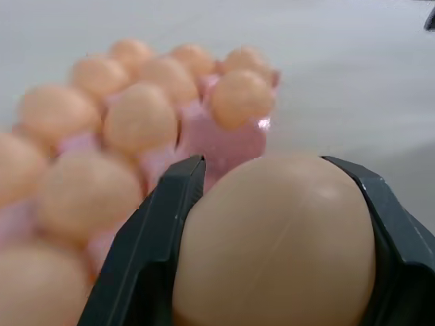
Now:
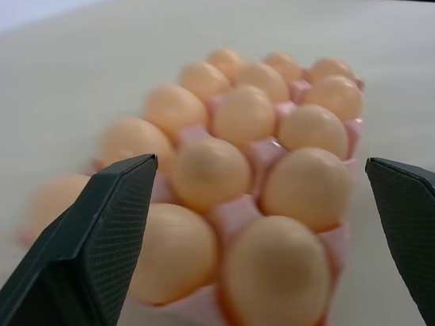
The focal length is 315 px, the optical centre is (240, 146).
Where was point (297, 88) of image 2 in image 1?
[208, 83]
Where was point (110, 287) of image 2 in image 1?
on the gripper
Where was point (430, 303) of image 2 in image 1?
on the gripper
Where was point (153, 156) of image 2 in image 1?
on the gripper
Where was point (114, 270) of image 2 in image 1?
on the gripper
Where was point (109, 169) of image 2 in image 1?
on the gripper
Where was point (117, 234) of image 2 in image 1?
on the gripper
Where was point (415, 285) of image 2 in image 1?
on the gripper
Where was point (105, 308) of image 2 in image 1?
on the gripper
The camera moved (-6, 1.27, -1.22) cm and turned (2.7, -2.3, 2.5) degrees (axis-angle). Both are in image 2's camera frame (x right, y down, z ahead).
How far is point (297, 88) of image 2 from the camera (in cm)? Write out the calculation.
Same point in image 1: (208, 83)
Lens distortion: small
Corrected for the turn = (208, 83) rotated by (-2.7, 2.3, -2.5) degrees = (219, 100)
Parallax in x = 219 - 297 = -78 px
Pixels from centre = 219 - 240 = -21 px
Depth = (focal length × move right - pixels from centre × move ahead) / parallax = (315 × (-6) - (-21) × (-1.22)) / (-78) = (-1890 - 25.62) / (-78) = -1915.62 / (-78) = 24.6 cm
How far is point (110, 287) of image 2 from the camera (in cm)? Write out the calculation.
Same point in image 1: it moves with the camera, so can't triangulate
Depth by eye ≈ 6.7 cm
